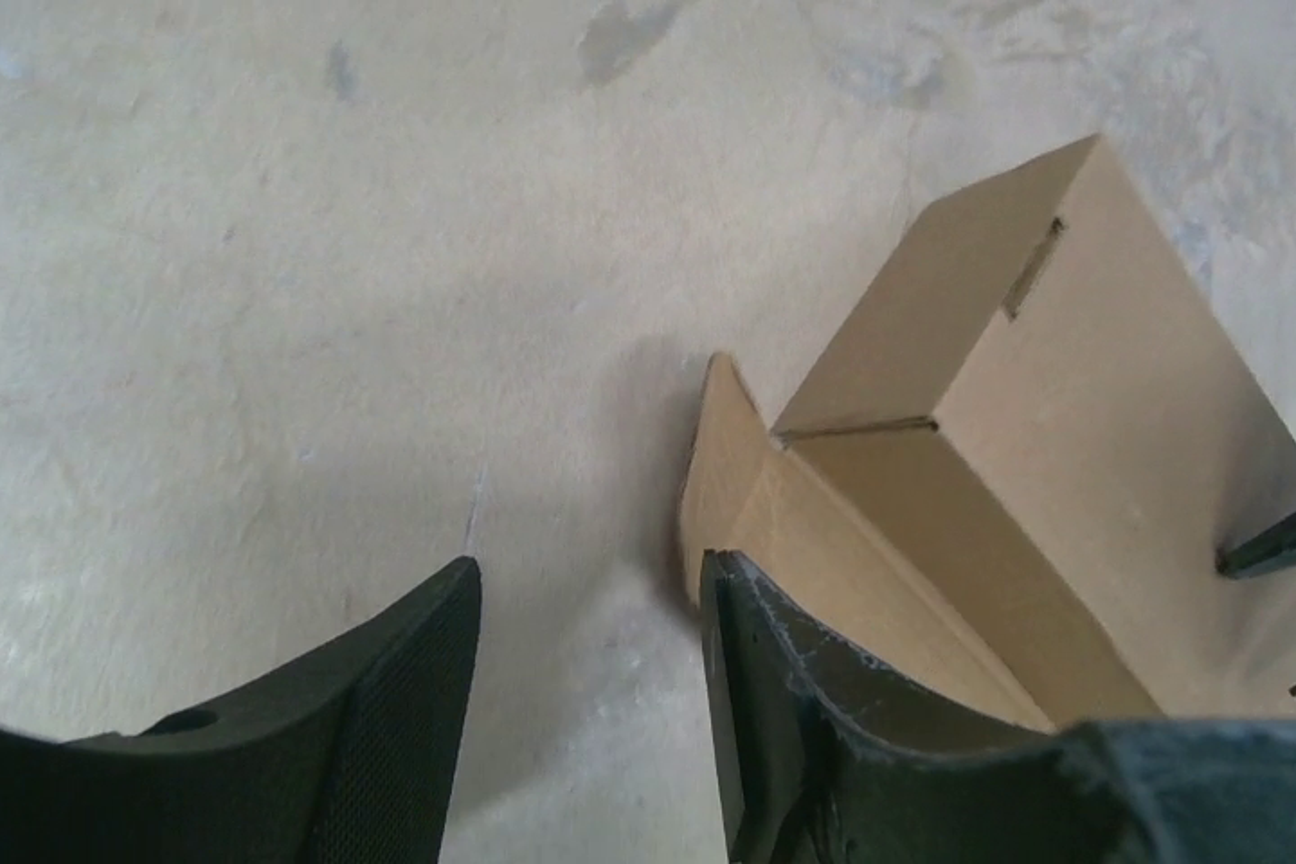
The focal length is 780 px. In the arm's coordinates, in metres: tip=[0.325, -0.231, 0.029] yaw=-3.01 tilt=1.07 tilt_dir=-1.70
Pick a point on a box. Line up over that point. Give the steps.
Box: at (1030, 445)
Going straight down, the gripper lands at: (569, 565)
Error right in the image ≈ 0.081 m
Error up in the image ≈ 0.024 m
Image right, in the arm's axes = (cos(yaw), sin(yaw)) = (cos(-3.01), sin(-3.01)) = (-0.991, -0.131)
Image up, in the arm's axes = (-sin(yaw), cos(yaw)) = (0.131, -0.991)
Move = error right · image right + error up · image up = 0.081 · (-0.991, -0.131) + 0.024 · (0.131, -0.991) = (-0.077, -0.034) m
New position = tip + move = (0.325, -0.231) + (-0.077, -0.034) = (0.248, -0.265) m
Distance to move = √((-0.077)² + (-0.034)²) = 0.084 m
Lined up already (within 0.02 m)? 0.084 ≥ 0.02, so no
